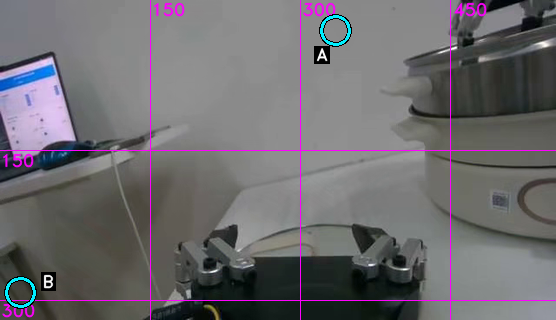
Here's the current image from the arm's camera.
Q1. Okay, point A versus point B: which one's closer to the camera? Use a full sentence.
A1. Comparing point A with point B, the nearer to the camera is point A.

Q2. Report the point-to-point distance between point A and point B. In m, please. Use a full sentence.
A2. The distance separating point A and point B is roughly 1.339 m.

